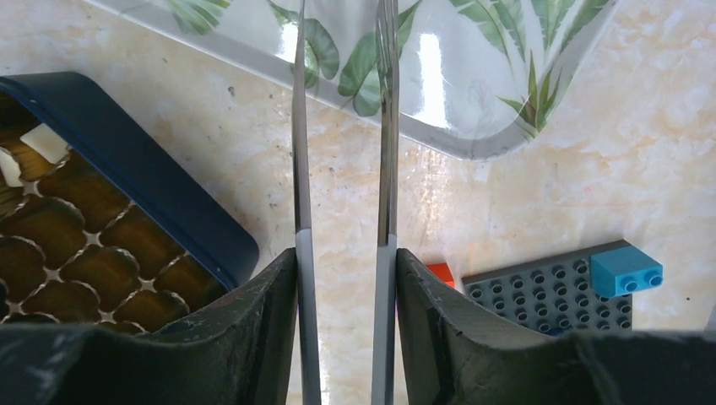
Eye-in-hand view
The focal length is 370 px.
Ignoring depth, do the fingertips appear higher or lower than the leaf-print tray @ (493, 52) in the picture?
lower
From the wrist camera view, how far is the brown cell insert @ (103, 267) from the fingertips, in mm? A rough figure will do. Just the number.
192
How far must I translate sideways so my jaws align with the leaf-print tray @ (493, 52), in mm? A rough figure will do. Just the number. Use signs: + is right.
88
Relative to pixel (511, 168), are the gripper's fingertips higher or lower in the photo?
lower
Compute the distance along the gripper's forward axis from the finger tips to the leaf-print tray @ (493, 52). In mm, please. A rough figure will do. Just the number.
136
